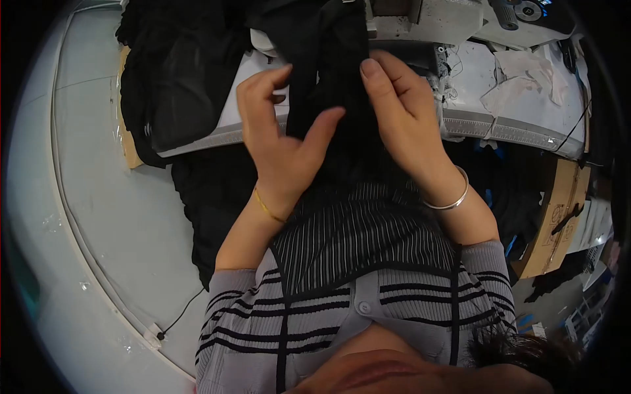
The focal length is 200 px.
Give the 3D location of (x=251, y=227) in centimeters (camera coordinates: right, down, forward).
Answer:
(-9.4, 4.6, 27.5)

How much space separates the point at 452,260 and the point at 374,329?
0.406 feet

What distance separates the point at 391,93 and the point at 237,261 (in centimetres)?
30.4

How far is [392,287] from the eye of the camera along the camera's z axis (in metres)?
0.17

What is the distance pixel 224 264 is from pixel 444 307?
323mm

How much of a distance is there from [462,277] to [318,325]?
0.16 m

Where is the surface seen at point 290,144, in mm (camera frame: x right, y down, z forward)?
(-25, -47, 183)

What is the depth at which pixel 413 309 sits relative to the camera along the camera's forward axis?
149 mm

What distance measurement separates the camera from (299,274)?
0.20 meters

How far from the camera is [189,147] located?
0.35m

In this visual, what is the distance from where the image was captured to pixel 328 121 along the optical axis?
0.551 ft

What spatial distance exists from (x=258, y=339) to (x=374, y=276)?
12.9 cm

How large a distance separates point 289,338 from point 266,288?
2.53 inches

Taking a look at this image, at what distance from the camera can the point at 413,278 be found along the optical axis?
177 mm

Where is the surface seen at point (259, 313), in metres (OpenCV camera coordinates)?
(-0.059, 0.119, 0.173)

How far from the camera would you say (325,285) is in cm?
18.4

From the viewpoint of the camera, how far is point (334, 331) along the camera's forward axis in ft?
0.48

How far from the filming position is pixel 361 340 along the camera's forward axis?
0.14m
